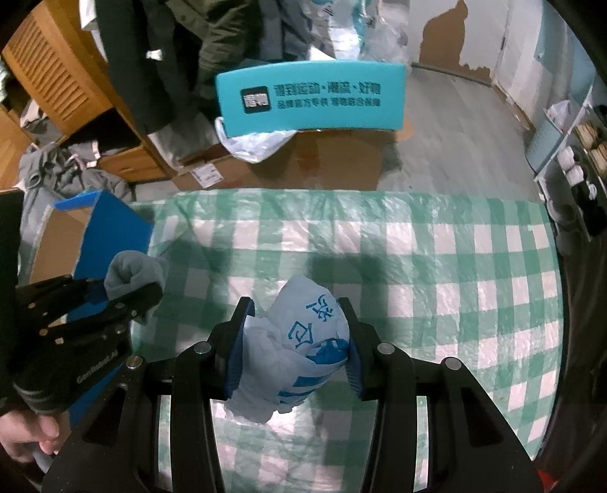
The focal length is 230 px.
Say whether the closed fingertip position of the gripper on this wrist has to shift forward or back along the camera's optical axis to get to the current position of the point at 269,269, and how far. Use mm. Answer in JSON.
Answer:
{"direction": "forward", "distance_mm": 133}

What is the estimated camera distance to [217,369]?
7.0cm

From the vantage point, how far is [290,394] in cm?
9.1

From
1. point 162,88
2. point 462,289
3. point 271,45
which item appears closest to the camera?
point 462,289

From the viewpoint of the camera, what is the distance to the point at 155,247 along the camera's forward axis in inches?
11.20

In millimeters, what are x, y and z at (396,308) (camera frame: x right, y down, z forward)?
(110, 67, 228)

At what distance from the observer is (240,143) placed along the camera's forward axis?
0.421 metres

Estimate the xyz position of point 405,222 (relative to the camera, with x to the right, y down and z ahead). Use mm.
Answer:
(127, -26, 244)

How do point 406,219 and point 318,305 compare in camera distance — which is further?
point 406,219

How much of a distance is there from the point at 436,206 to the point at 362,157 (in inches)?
12.19

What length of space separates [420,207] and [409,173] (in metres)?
0.555

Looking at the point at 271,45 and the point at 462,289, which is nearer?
the point at 462,289

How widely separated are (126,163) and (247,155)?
689 mm

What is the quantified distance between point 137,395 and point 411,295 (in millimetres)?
251

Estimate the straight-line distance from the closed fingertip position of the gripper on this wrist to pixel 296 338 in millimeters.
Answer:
40

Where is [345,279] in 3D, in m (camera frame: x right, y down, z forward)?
(0.055, 0.037, 0.247)

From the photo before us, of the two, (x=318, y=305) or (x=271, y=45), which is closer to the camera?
(x=318, y=305)

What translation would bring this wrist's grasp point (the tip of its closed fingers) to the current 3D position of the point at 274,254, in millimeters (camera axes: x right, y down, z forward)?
(-23, -26, 137)

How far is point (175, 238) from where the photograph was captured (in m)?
0.276

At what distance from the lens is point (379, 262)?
24.4cm

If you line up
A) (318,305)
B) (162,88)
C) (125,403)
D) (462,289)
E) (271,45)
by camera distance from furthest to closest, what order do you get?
(162,88), (271,45), (462,289), (318,305), (125,403)

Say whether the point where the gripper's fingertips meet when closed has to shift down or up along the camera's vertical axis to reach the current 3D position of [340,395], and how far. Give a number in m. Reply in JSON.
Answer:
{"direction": "down", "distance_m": 0.119}

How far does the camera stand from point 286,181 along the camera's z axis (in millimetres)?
584

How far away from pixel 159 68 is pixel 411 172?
2.628 feet

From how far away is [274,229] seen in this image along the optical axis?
0.893ft

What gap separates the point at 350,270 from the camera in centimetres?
24.8

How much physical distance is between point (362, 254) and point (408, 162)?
2.111 feet
